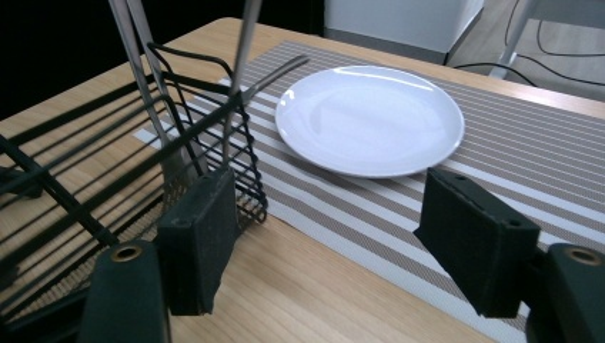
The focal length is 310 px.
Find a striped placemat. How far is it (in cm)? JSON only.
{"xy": [530, 153], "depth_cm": 30.8}
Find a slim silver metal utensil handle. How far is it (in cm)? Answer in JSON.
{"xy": [248, 26], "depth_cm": 15.2}
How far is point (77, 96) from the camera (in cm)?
43.3
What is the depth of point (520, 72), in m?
1.592
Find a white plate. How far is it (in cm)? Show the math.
Pixel: (368, 120)
Opposite edges: (276, 121), (463, 121)
Size in the image = 463 - 276 = 187 px
Physical size: about 19.6 cm
Depth = focal length * physical size / size in the image = 310 * 19.6 / 187 = 32.5 cm
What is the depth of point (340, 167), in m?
0.282
